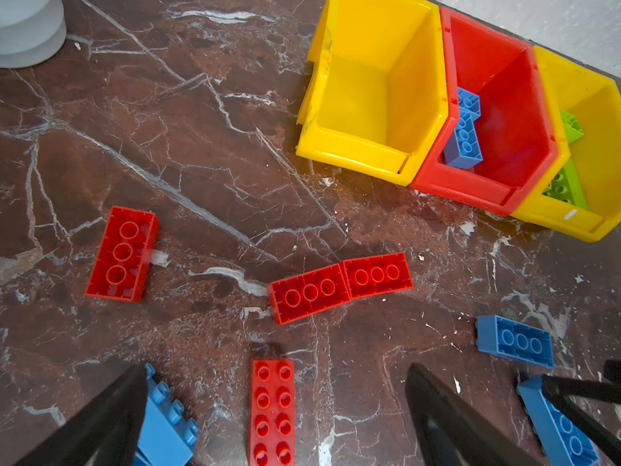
Relative to the jaws, the side-to-side position of the lone red brick at x=122, y=254 is 11.4 cm left.
The forward distance from the fingertips along the gripper's pointing direction to the lone red brick at x=122, y=254 is 11.0 cm.
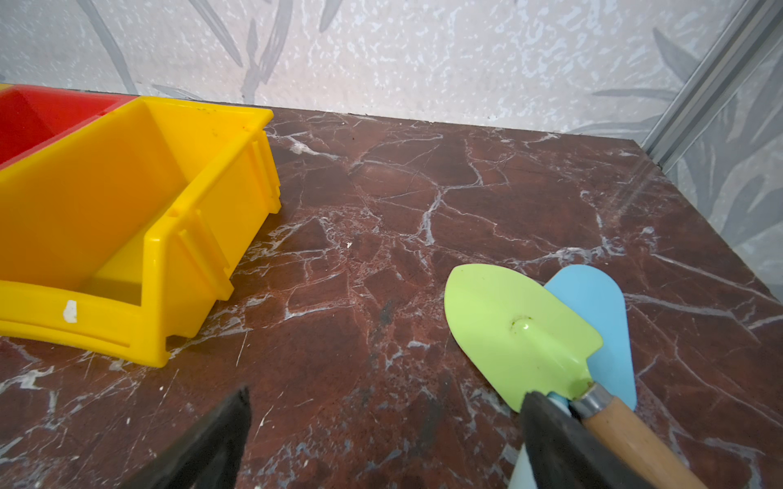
Relative to the jaws, the side-to-side position of the blue trowel at x=602, y=305 is 14.8 cm right.
The forward distance from the fingertips along the gripper's pointing direction to the green trowel at x=521, y=326 is 7.2 cm.
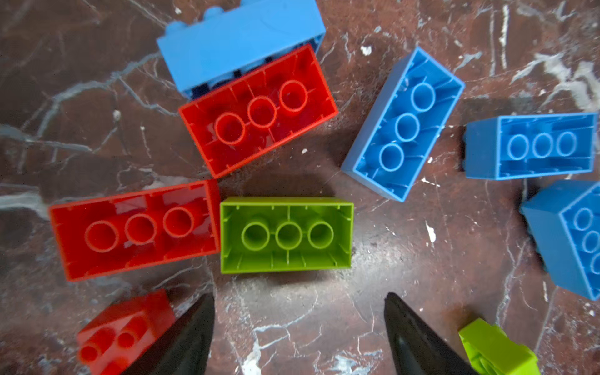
Relative to the jaws, the side-to-side position of the lime green lego at x=287, y=235 is 0.5 cm left.
The forward distance from the fingertips along the gripper's pointing direction to the lime green lego at x=287, y=235 is 2.7 cm.
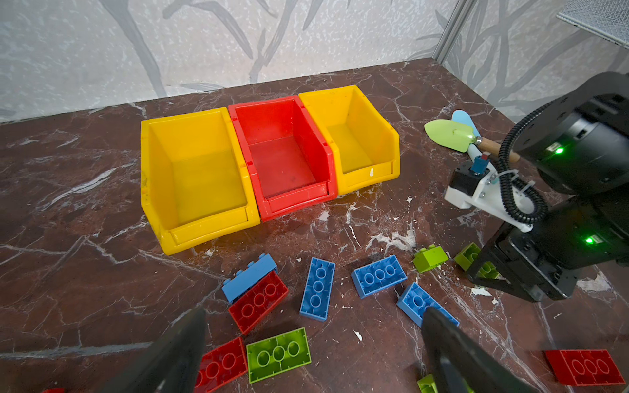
Relative to the jaws, the side-to-side position of the red lego at x=259, y=301 is 6.3 cm left.
The forward distance from the fingertips along the gripper's pointing direction to the green lego at x=278, y=354 is 7.9 cm.
